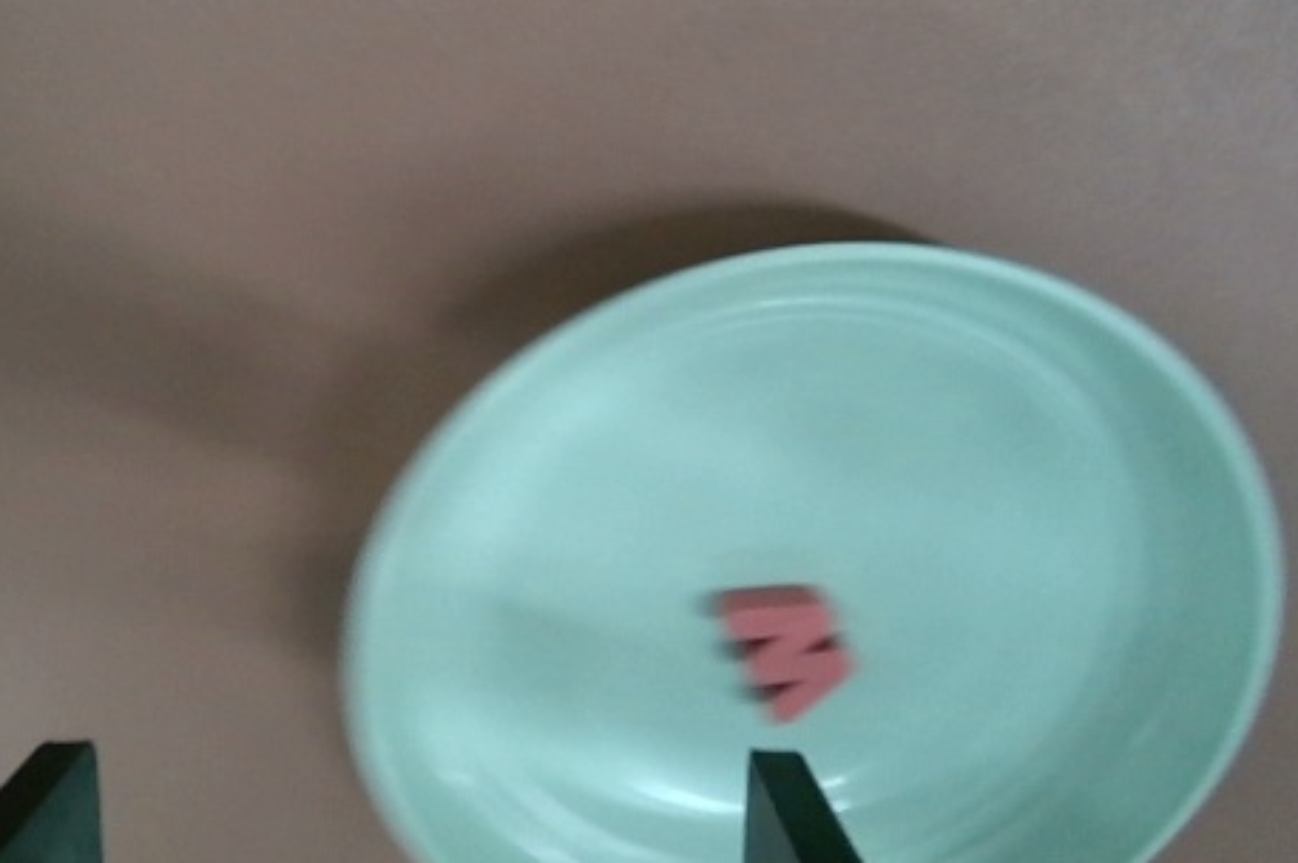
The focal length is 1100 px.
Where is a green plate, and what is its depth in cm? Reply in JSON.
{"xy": [444, 537], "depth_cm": 23.9}
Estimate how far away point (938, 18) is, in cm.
21.2
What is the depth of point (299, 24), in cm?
21.2
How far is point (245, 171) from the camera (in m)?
0.223
